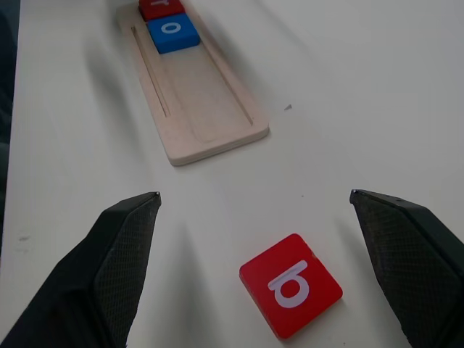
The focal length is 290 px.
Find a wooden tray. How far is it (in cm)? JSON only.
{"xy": [206, 115], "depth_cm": 18.1}
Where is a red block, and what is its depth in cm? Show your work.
Position in the image: (292, 288)
Edge pixels: (258, 306), (321, 264)
Size in the image = sqrt((321 - 258)^2 + (306 - 264)^2) = 76 px
True size: about 3.2 cm
Depth = focal length * true size / size in the image = 290 * 3.2 / 76 = 12.2 cm
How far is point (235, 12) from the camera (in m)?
0.242
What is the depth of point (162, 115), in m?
0.178
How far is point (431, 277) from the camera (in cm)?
6.4
